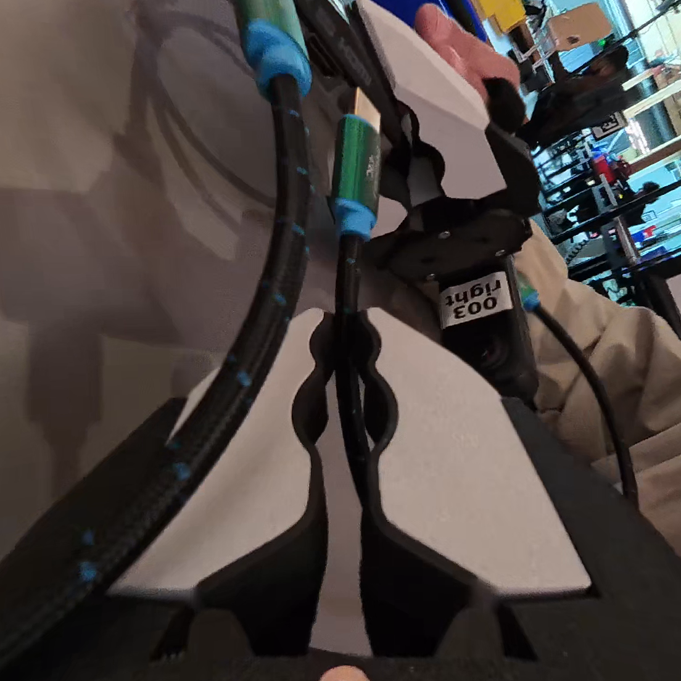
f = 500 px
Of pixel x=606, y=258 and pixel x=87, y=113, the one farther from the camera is pixel x=606, y=258.
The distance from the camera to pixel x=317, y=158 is 0.201 meters.
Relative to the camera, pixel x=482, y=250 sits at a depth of 0.262 meters.
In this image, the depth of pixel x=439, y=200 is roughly 0.246 meters.
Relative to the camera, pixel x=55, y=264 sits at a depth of 0.161 meters.
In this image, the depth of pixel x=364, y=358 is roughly 0.122 meters.
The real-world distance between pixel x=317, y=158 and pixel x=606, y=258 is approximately 3.927 meters.
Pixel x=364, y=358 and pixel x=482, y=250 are 0.166 meters apart.
